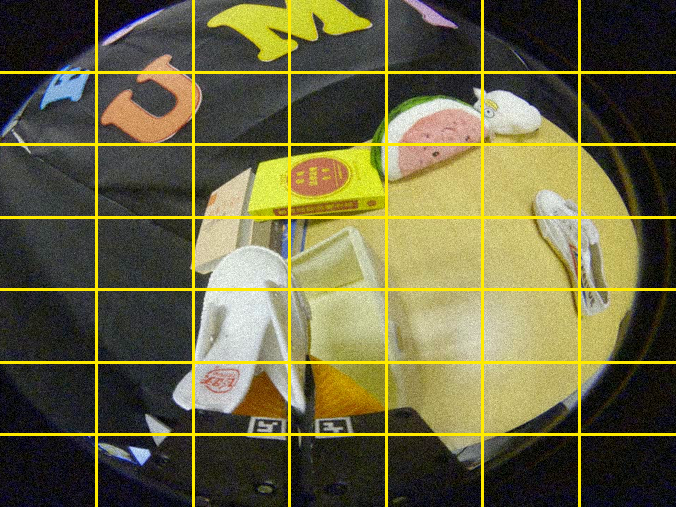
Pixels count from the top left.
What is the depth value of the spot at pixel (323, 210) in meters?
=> 0.428
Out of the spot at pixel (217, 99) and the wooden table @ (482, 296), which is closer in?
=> wooden table @ (482, 296)
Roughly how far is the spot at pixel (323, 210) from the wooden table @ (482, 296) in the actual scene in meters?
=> 0.332
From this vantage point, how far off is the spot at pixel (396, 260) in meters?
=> 0.377
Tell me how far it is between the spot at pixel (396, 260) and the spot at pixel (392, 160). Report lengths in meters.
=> 0.219
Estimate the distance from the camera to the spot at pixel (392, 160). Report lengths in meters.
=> 0.396
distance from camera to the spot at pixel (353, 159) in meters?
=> 0.468
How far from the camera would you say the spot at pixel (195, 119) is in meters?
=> 0.442
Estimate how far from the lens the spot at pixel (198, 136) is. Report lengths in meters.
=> 0.493
